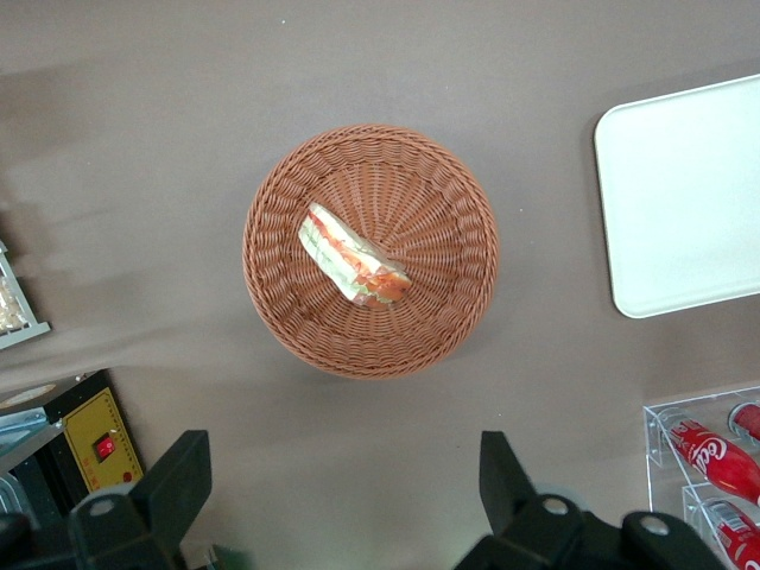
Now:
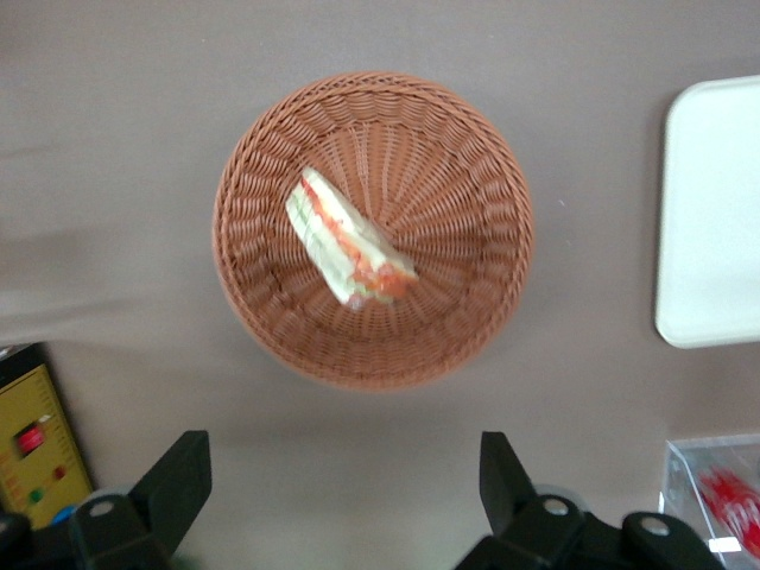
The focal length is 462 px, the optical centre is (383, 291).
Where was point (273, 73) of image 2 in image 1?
[280, 133]
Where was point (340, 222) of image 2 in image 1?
[342, 241]
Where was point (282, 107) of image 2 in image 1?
[290, 158]
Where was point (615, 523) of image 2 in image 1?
[609, 483]
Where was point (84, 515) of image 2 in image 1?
on the gripper
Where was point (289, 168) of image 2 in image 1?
[298, 205]
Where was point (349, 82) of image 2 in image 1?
[340, 134]
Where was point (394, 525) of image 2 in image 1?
[415, 504]
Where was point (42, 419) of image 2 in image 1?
[110, 432]
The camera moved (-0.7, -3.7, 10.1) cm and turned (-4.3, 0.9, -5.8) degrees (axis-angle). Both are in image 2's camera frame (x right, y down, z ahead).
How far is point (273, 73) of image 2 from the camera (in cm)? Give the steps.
In image 1: (280, 133)
Lens distortion: small
Corrected for the turn = (280, 133) rotated by (4.3, -0.9, 5.8) degrees = (288, 82)
Shift in x = 288 - 273 = 15 px
Pixels from centre = 288 - 383 = -95 px
Depth = (focal length · move right - pixels from centre · move ahead) / shift = (462 · (-0.7) - (-95) · 10.1) / 15 = (-323.4 - (-959.5)) / 15 = 636.1 / 15 = 42.4 cm
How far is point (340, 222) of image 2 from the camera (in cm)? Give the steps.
In image 1: (342, 241)
Lens distortion: small
Corrected for the turn = (342, 241) rotated by (4.3, -0.9, 5.8) degrees = (341, 201)
Shift in y = 201 - 222 = -21 px
Pixels from centre = 201 - 291 = -90 px
Depth = (focal length · move down - pixels from centre · move ahead) / shift = (462 · (-3.7) - (-90) · 10.1) / (-21) = (-1709.4 - (-909)) / (-21) = -800.4 / (-21) = 38.1 cm
